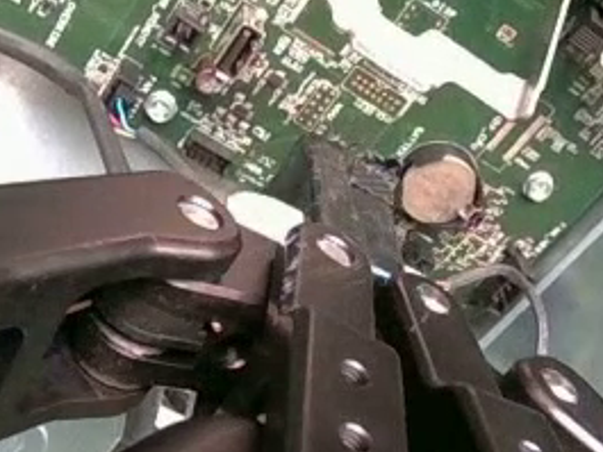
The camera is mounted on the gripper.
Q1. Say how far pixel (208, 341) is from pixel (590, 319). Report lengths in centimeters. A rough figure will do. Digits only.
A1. 14

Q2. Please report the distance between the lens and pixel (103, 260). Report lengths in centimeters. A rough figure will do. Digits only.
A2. 10

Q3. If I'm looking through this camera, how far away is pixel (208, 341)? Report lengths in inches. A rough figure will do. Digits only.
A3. 5

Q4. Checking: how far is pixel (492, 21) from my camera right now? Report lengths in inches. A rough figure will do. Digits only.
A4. 9

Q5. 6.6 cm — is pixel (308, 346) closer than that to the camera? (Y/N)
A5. N

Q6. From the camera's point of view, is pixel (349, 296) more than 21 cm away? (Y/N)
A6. N

